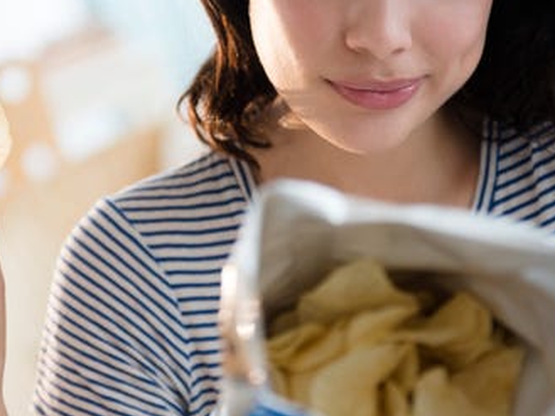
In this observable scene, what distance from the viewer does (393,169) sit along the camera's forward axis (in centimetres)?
124

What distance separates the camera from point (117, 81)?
3971mm

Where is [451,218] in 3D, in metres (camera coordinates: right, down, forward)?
(0.08, 0.00, 0.61)

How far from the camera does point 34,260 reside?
2.16 m

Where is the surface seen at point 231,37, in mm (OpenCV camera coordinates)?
(-45, -169, 1251)

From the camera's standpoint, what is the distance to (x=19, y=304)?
6.87ft

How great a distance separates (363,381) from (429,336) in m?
0.05

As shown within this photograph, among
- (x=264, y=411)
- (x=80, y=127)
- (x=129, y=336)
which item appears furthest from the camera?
(x=80, y=127)

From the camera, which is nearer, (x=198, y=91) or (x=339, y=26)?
(x=339, y=26)

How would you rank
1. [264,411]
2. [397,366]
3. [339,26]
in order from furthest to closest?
[339,26] → [397,366] → [264,411]

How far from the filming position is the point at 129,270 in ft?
3.96

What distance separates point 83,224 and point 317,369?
0.64m

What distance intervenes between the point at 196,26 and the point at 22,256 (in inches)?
92.8

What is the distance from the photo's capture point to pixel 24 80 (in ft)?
9.75

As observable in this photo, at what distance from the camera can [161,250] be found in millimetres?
1210

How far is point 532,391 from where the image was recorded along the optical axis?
25.0 inches

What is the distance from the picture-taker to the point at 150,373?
1.19 metres

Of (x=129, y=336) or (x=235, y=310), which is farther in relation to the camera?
(x=129, y=336)

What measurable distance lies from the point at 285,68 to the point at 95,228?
0.29 metres

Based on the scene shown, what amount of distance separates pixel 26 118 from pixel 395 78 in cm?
208

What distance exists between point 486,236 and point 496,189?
64 centimetres

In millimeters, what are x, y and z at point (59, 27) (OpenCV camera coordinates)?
(-808, -669, 4670)
